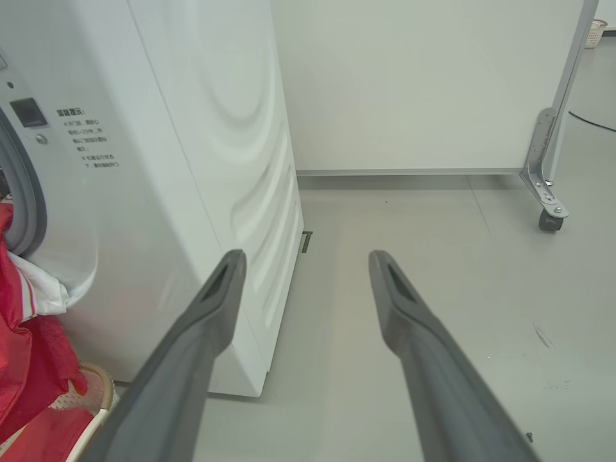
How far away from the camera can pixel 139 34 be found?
0.757ft

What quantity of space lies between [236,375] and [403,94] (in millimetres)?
734

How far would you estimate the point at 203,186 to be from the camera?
1.051ft

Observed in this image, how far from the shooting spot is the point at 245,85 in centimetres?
43.9

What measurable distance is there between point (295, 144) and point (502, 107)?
522mm

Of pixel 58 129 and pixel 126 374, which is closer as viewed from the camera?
pixel 58 129

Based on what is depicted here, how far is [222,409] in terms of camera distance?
50.6cm

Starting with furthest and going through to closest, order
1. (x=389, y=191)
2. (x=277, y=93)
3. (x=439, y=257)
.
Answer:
(x=389, y=191) > (x=439, y=257) > (x=277, y=93)

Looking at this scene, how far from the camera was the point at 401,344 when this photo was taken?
0.083 metres

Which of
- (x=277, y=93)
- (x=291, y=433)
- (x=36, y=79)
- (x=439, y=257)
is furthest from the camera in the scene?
(x=439, y=257)

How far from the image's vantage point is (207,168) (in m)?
0.330

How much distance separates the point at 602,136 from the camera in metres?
1.172

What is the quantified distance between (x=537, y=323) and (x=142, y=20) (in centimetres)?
73.8

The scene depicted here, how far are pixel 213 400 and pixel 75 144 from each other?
46.3 centimetres

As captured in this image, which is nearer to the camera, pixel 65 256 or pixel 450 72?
pixel 65 256

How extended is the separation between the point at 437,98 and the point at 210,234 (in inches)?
27.80

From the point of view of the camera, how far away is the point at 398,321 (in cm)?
8.5

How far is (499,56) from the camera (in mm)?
734

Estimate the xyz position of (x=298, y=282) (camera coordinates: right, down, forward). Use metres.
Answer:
(-0.028, 0.120, 0.728)

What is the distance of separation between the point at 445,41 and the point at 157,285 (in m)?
0.777

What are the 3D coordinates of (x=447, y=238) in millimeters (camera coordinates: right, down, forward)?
(345, 19, 805)

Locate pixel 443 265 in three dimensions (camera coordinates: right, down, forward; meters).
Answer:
(0.307, 0.081, 0.735)

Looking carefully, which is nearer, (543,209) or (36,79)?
(36,79)
